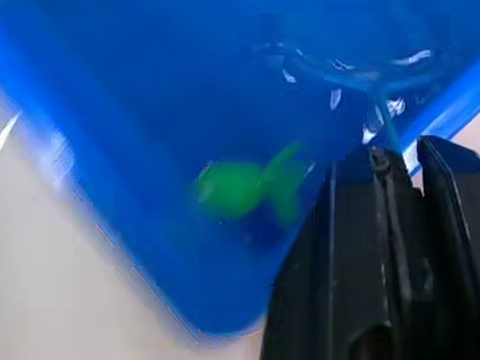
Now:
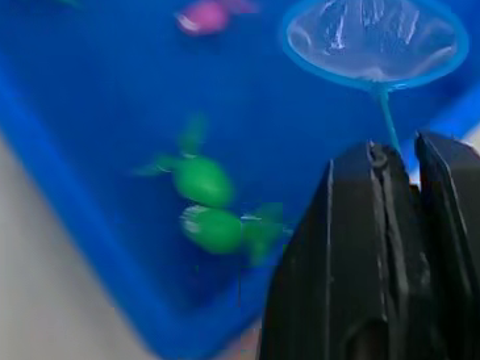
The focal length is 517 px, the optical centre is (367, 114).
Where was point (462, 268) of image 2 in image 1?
on the gripper
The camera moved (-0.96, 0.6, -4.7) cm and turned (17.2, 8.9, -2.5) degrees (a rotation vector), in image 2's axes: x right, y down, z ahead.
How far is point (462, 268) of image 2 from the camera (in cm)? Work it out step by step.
In image 1: it moves with the camera, so can't triangulate
Depth by eye ≈ 6.1 cm
